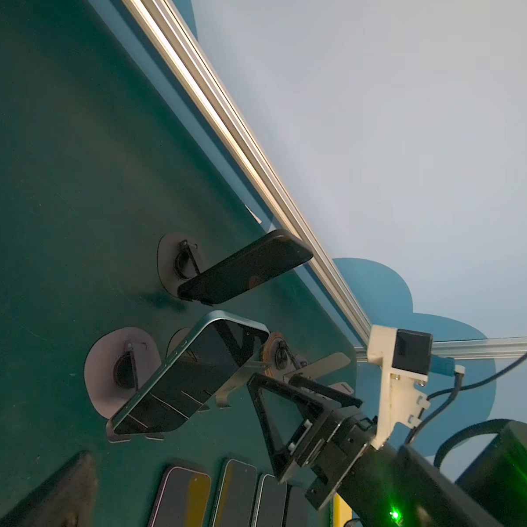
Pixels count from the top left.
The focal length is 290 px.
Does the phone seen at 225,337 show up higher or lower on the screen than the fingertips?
In the image, the phone seen at 225,337 appears higher than the fingertips.
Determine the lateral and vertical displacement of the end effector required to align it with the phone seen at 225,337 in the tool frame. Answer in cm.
It's 1.1 cm to the left and 3.9 cm down in the gripper's frame.
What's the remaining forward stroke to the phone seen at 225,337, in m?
Something like 0.121 m.
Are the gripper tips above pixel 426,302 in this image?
No.
